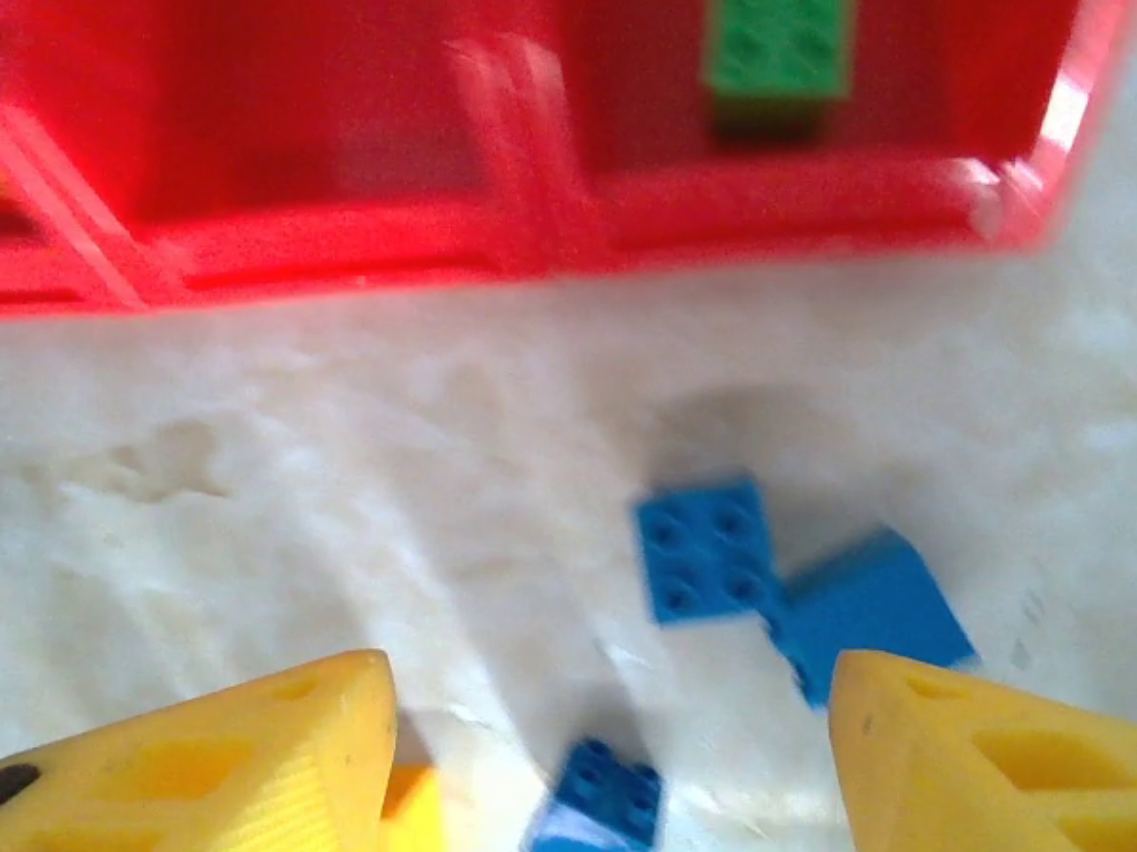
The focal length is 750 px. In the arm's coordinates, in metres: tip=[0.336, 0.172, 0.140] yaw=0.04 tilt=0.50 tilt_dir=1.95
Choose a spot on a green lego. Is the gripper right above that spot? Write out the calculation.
Green lego: at (780, 27)
Where the gripper would land: (676, 558)
Offset right in the image ≈ 0.026 m
Offset up in the image ≈ 0.126 m
Image right, in the arm's axes = (cos(yaw), sin(yaw)) = (cos(0.04), sin(0.04)) = (0.999, 0.040)
Image up, in the arm's axes = (-sin(yaw), cos(yaw)) = (-0.040, 0.999)
Move = offset right * image right + offset up * image up = 0.026 * (0.999, 0.040) + 0.126 * (-0.040, 0.999) = (0.021, 0.127) m
Goal = tip + move = (0.336, 0.172) + (0.021, 0.127) = (0.357, 0.299) m
Length of the move = sqrt(0.021^2 + 0.127^2) = 0.129 m
Lined up (within 0.02 m)? 0.129 >= 0.02, so no
